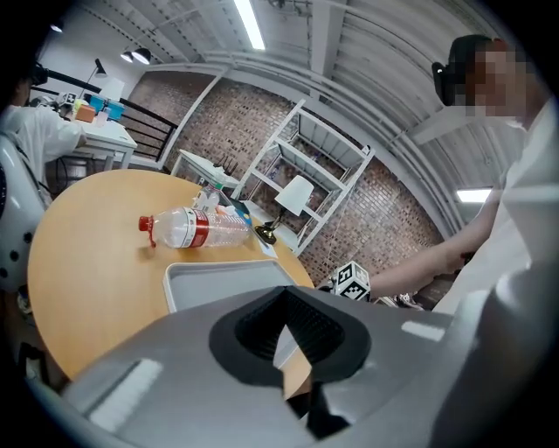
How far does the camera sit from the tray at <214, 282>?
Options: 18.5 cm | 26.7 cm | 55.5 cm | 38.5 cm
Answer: 26.7 cm
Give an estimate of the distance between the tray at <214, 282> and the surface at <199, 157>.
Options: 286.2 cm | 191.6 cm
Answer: 191.6 cm
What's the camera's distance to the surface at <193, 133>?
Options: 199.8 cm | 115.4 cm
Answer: 199.8 cm
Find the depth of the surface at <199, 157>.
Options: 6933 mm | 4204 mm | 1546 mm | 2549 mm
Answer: 1546 mm
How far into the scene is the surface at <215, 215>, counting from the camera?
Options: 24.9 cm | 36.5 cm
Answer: 36.5 cm
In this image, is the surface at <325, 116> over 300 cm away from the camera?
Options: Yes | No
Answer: No
